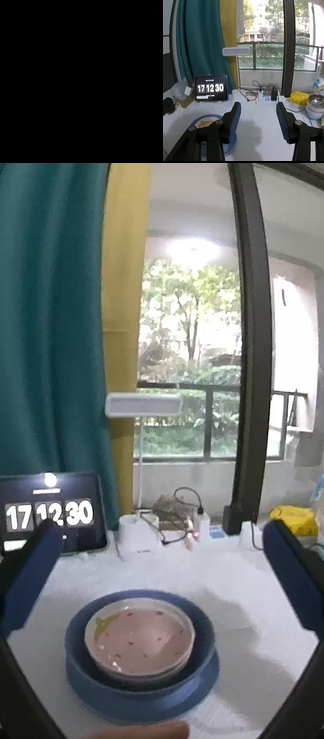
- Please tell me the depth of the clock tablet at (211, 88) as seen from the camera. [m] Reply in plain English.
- Roughly 0.632 m.
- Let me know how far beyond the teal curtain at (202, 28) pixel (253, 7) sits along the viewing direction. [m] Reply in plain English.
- The gap is 0.399 m.
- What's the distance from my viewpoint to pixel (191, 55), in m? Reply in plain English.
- It's 0.636 m away.
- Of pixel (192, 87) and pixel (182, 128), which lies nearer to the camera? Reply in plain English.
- Pixel (182, 128) is nearer.
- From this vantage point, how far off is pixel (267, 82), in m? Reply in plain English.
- About 2.072 m from the camera.
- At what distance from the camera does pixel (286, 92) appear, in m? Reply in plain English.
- Roughly 0.685 m from the viewpoint.
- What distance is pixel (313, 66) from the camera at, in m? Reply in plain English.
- Approximately 1.850 m.
